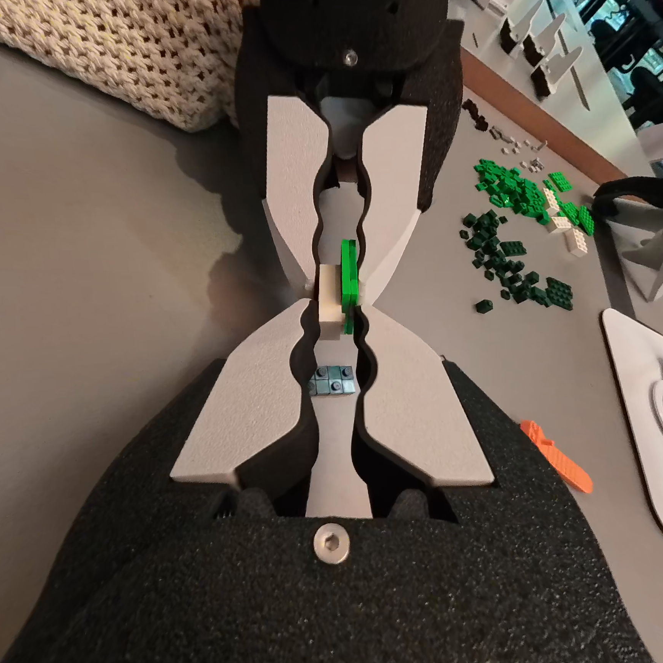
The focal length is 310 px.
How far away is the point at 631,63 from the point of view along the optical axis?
296.0cm

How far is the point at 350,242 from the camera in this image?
0.14m

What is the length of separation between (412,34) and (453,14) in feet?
1.62

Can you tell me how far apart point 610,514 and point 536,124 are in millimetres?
507

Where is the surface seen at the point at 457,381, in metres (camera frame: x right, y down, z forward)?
(0.036, 0.014, 0.087)

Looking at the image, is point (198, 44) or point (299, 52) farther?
point (198, 44)

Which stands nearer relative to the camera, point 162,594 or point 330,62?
point 162,594

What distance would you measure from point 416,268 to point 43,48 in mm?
262

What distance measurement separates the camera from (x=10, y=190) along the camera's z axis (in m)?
0.15

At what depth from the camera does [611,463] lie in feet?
0.82

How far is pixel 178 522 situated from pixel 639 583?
0.33 meters

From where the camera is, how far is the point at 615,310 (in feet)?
1.14

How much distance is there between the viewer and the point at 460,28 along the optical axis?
123 mm

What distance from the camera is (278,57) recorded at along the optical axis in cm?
12.7

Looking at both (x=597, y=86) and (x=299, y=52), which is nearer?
(x=299, y=52)

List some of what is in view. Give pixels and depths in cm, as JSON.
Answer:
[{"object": "small teal studded assembly", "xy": [331, 385], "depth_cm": 17.5}, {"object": "green plate", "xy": [349, 278], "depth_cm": 13.0}, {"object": "cream brick", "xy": [329, 305], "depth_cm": 13.3}]

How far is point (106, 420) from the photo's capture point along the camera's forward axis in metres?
0.13

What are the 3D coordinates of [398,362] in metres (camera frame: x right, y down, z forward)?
(0.021, 0.010, 0.093)
